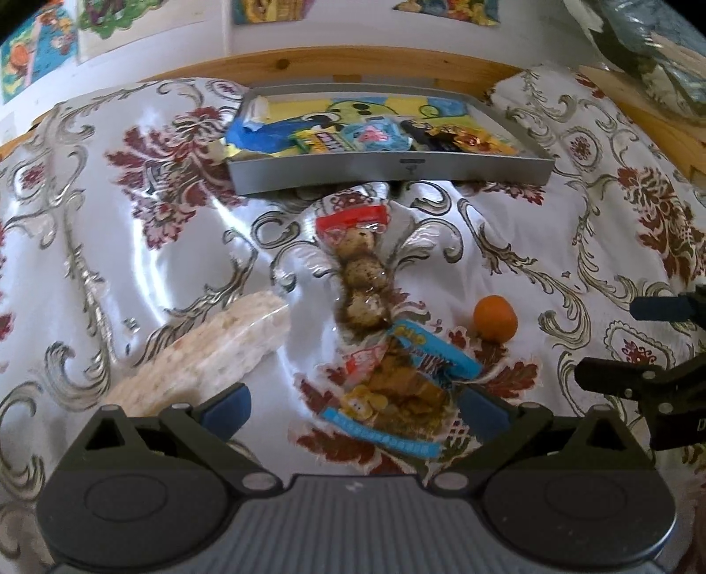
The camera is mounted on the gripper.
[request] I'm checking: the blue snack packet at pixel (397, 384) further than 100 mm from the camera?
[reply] yes
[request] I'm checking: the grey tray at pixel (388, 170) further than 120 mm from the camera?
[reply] yes
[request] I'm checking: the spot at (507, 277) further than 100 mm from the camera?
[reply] yes
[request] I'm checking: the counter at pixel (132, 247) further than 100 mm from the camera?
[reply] yes
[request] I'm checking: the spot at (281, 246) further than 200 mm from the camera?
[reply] yes
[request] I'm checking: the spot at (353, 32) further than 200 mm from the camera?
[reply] yes
